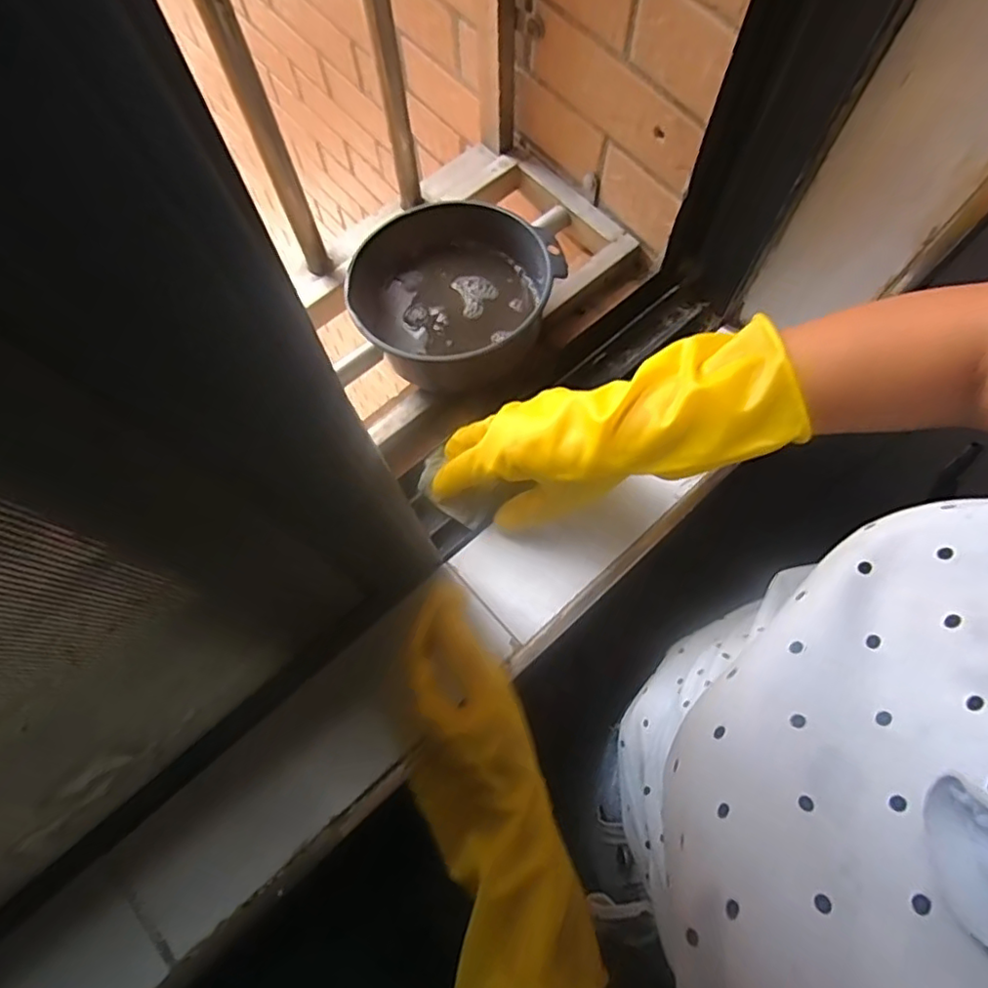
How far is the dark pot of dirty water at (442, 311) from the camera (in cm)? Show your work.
Edges: (345, 275), (567, 275)
Actual size: about 18.9 cm
Size in the image = 567 - 345 = 222 px
Focal length: about 610 px
Distance = focal length * actual size / size in the image = 610 * 18.9 / 222 = 51.9 cm
